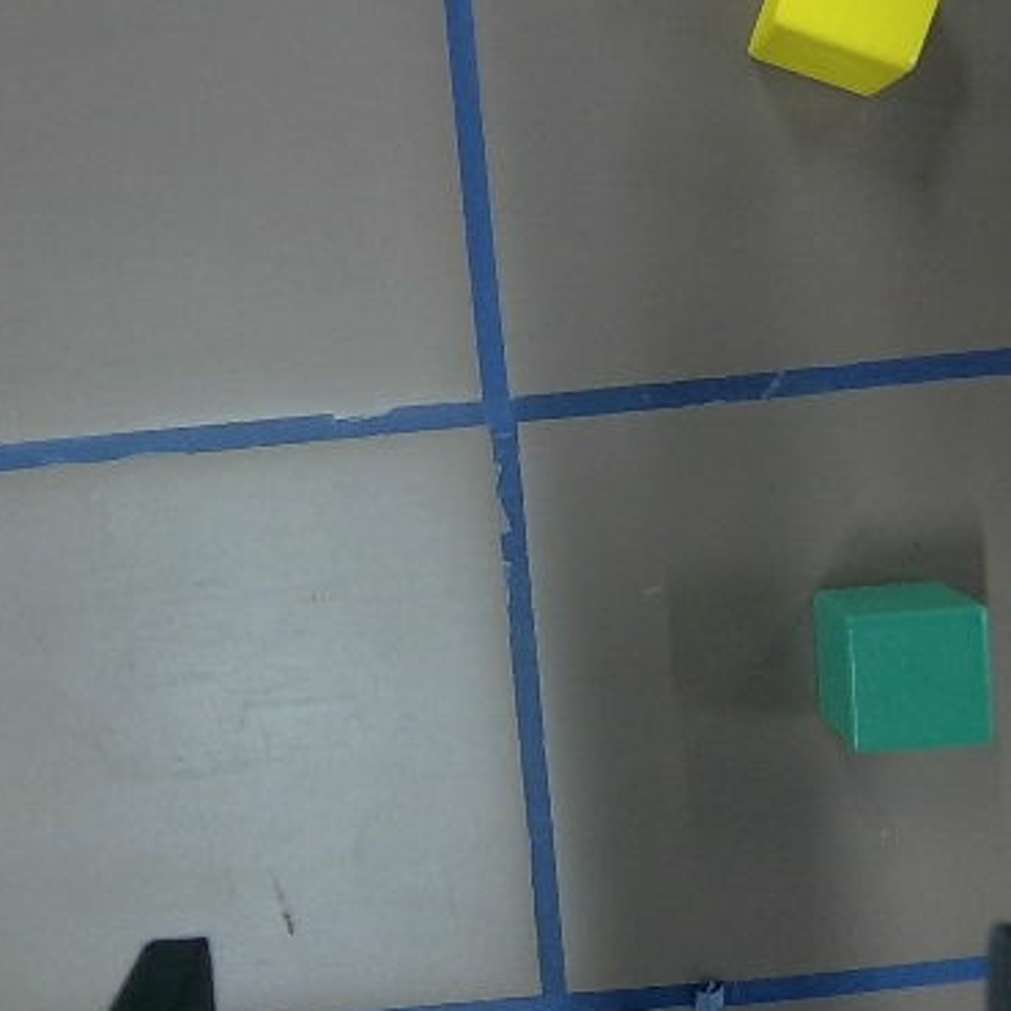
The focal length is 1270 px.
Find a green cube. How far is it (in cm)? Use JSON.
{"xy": [902, 650], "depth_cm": 43.8}
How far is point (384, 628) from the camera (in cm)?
48.9
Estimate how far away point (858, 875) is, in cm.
49.9
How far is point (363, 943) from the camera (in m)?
0.504
